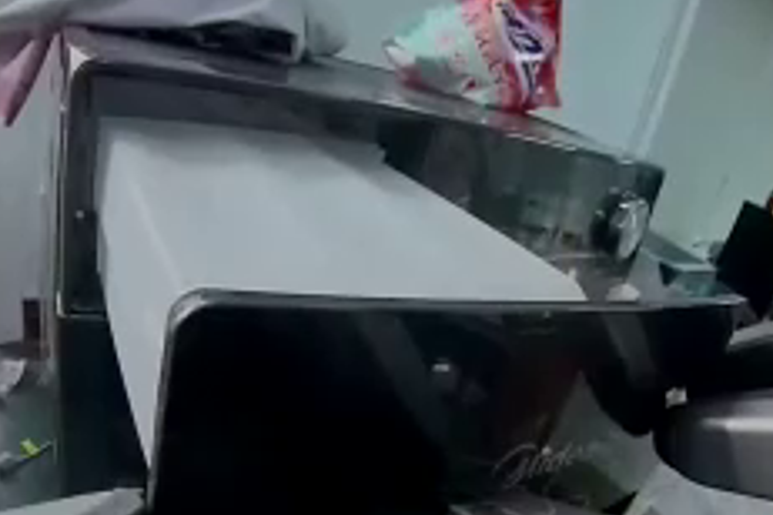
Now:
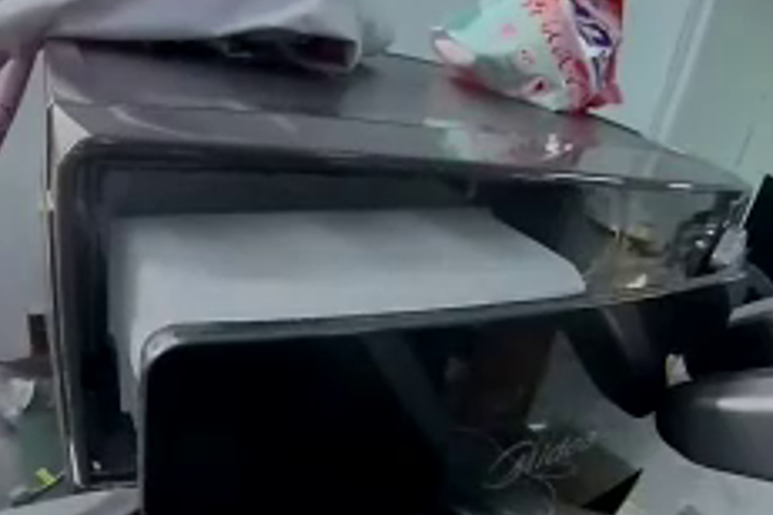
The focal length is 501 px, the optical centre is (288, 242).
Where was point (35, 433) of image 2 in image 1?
[22, 407]
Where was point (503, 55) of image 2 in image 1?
[439, 57]
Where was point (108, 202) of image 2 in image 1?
[100, 102]
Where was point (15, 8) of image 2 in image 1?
[36, 0]
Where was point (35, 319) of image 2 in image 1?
[29, 304]
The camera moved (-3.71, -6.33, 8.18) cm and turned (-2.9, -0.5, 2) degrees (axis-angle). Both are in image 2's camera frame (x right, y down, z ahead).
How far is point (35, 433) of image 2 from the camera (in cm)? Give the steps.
Same point in image 1: (22, 407)
Lens distortion: too large to triangulate
Estimated depth ≈ 95.9 cm
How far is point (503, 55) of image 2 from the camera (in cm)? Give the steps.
Same point in image 1: (439, 57)
Lens distortion: too large to triangulate
Estimated depth ≈ 44.4 cm
